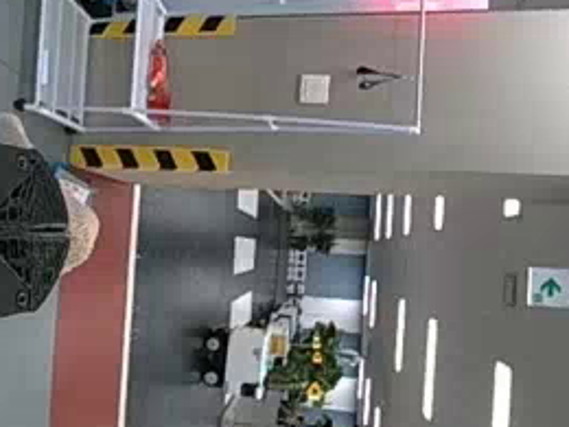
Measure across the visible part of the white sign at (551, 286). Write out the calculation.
Actual size ≈ 22.4 cm
Endpoints: (551, 268), (551, 307)
Size in the image = 307 - 268 = 39 px
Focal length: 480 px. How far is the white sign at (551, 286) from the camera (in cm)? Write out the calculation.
Depth = focal length * actual size / size in the image = 480 * 22.4 / 39 = 275.7 cm
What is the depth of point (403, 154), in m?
1.973
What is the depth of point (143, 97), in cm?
195.7
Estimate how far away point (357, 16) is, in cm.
205.7
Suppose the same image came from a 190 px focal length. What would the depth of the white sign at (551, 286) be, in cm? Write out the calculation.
Depth = focal length * actual size / size in the image = 190 * 22.4 / 39 = 109.1 cm
